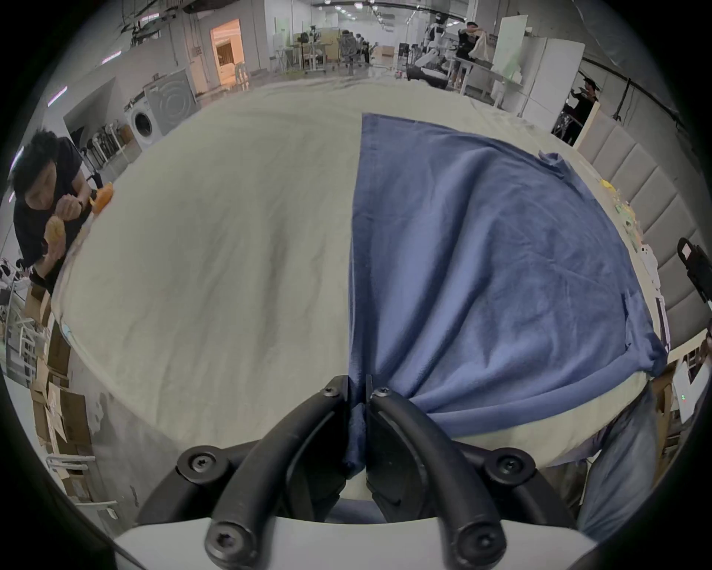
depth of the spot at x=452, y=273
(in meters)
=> Somewhere near 0.168 m.
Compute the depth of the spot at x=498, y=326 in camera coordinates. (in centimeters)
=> 15.1 cm.
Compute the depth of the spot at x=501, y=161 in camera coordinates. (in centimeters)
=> About 26.2 cm from the camera.
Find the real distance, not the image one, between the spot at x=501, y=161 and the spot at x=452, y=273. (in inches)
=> Roughly 10.9 in in a straight line.
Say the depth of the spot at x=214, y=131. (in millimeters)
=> It's roughly 336 mm from the lens.
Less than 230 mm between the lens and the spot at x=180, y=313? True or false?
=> true
